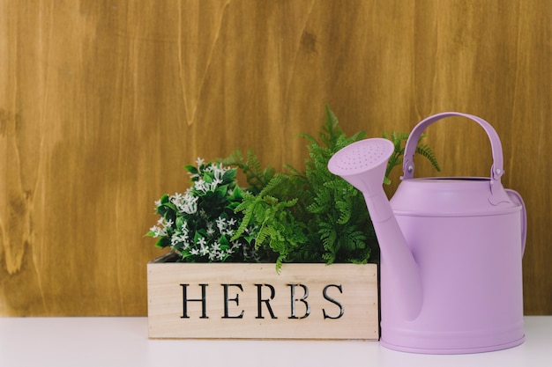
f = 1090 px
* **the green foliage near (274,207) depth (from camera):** 1.24 m.
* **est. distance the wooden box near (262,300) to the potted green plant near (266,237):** 0.08 m.
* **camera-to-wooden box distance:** 1.27 m.
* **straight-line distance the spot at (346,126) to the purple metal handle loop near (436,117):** 0.16 m.
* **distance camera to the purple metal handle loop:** 1.28 m.
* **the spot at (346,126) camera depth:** 1.41 m.
